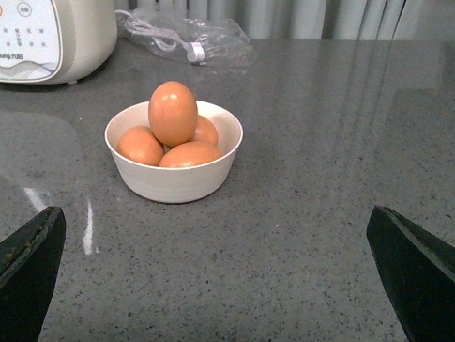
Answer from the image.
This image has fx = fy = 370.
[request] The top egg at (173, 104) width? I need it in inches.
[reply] Somewhere near 1.6 in.
